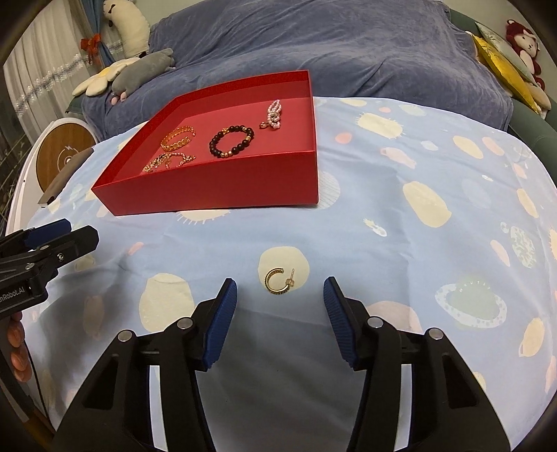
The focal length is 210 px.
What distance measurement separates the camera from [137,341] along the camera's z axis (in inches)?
2.48

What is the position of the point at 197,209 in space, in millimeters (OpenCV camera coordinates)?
(-73, -14, 183)

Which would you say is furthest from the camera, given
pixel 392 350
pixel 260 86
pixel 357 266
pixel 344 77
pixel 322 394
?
pixel 344 77

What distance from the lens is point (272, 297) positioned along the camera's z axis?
129mm

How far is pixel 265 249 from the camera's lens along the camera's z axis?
0.151 metres

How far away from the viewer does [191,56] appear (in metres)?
0.921

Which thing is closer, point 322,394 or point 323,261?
point 322,394

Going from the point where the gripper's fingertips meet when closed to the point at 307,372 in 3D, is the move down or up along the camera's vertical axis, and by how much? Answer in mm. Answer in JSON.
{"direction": "down", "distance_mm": 45}

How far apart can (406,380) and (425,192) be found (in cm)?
15.1

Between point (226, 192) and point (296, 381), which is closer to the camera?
point (296, 381)

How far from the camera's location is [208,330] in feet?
0.244

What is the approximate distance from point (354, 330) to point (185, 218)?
162 mm

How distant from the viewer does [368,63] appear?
0.546m

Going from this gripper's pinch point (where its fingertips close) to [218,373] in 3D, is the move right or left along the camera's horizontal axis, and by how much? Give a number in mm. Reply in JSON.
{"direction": "left", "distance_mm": 37}

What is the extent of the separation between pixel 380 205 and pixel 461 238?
0.255 ft

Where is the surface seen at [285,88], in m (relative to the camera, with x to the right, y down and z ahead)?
(0.011, -0.218, 0.291)

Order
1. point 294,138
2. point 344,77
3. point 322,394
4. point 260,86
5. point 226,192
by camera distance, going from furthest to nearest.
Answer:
1. point 344,77
2. point 260,86
3. point 294,138
4. point 226,192
5. point 322,394

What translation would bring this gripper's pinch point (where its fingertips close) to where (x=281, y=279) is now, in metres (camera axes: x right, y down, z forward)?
(0.000, -0.002, 0.006)

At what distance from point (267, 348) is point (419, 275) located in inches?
4.27

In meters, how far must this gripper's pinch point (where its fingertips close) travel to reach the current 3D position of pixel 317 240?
0.042

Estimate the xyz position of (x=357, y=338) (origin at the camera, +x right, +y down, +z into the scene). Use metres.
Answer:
(0.029, 0.043, 0.069)

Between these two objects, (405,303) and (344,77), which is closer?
(405,303)

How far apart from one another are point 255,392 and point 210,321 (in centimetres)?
5.8

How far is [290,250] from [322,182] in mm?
73

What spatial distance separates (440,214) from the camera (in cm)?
14.2

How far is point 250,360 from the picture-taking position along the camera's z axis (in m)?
0.106

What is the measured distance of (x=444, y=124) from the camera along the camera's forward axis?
0.229 m
